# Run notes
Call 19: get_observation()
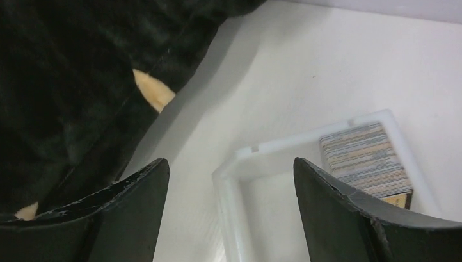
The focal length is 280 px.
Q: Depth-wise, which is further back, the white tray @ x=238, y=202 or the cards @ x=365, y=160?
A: The white tray
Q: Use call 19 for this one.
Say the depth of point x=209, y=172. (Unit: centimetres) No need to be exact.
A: About 34cm
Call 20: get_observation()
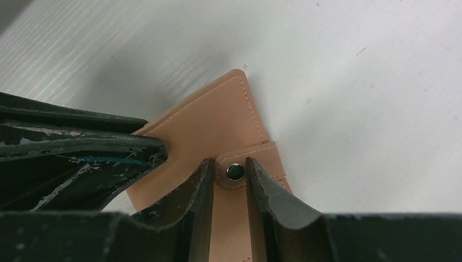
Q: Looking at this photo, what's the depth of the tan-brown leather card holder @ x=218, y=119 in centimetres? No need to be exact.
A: About 14cm
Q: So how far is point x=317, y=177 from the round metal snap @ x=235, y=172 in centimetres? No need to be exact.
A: About 5cm
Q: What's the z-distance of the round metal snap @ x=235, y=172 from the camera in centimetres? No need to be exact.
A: About 15cm
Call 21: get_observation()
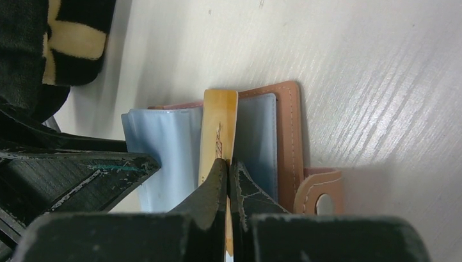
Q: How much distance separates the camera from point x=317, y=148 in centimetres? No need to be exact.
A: About 12cm
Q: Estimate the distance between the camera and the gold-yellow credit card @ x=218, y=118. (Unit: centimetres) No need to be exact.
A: About 15cm
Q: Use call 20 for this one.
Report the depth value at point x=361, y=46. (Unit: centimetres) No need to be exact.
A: About 16cm
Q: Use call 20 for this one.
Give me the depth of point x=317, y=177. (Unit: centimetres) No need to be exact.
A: About 16cm
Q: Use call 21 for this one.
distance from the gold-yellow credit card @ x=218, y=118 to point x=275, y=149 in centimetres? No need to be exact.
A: About 3cm
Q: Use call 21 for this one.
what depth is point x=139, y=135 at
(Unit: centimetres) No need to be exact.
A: About 19cm
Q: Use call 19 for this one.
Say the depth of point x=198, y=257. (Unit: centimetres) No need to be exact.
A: About 30cm
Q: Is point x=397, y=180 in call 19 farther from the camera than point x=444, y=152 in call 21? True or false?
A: True
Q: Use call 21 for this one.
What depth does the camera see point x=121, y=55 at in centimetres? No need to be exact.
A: About 27cm
